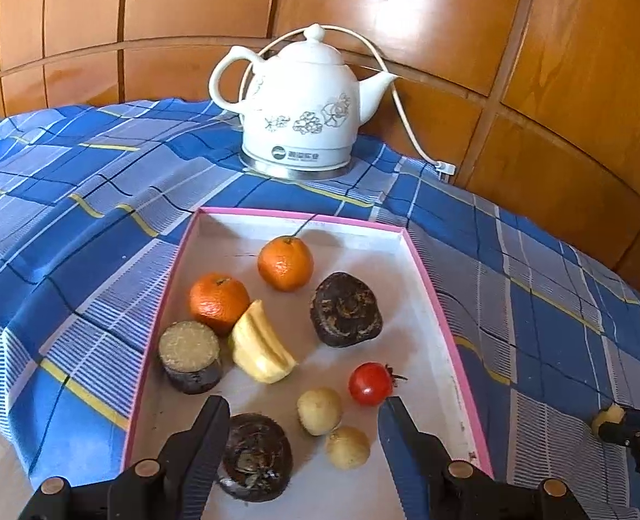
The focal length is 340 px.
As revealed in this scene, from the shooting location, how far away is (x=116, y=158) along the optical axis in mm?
407

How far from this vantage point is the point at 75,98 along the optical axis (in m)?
0.668

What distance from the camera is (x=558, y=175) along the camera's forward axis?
18.30 inches

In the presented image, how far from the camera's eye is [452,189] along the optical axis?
1.647 ft

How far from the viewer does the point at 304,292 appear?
257mm

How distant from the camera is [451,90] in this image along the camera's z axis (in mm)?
469

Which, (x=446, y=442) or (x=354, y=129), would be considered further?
(x=354, y=129)

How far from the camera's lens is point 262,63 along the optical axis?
369mm

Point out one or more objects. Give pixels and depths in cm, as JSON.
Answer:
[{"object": "pink tray", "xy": [407, 297], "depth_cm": 27.2}]

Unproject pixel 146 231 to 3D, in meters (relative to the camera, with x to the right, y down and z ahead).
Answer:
(-0.161, -0.031, 0.286)

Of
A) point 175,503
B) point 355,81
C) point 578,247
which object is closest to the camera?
point 175,503

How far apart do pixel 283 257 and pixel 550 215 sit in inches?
20.76

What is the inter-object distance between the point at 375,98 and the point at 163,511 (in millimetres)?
448

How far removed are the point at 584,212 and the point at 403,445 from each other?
62.1cm

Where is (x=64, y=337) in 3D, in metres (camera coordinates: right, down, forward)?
(-0.180, 0.047, 0.183)

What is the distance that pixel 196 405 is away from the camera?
0.560 feet

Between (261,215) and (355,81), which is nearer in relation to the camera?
(261,215)

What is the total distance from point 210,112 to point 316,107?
0.332 metres
